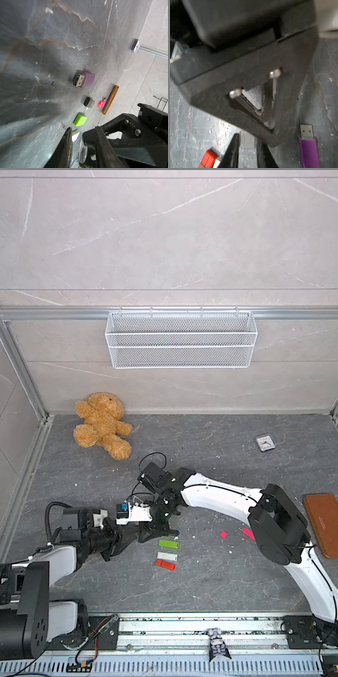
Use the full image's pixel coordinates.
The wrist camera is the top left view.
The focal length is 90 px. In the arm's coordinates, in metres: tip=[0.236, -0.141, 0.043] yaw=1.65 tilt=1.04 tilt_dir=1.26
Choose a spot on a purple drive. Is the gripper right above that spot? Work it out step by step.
Purple drive: at (88, 80)
Going straight down, the gripper lands at: (59, 115)
Gap right in the picture ≈ 0.049 m
Gap up in the picture ≈ 0.017 m
Picture right, in the arm's axes = (cos(yaw), sin(yaw)) = (cos(1.65), sin(1.65)) = (-0.079, 0.997)
Picture up, in the arm's axes = (-sin(yaw), cos(yaw)) = (-0.997, -0.079)
Move = gap right * picture right + gap up * picture up = 0.049 * (-0.079, 0.997) + 0.017 * (-0.997, -0.079) = (-0.021, 0.048) m
Target = tip + move = (0.236, -0.141) + (-0.021, 0.048) = (0.215, -0.093) m
Distance to move = sqrt((-0.021)^2 + 0.048^2) = 0.052 m
Lined up (within 0.02 m)? 0.052 >= 0.02, so no
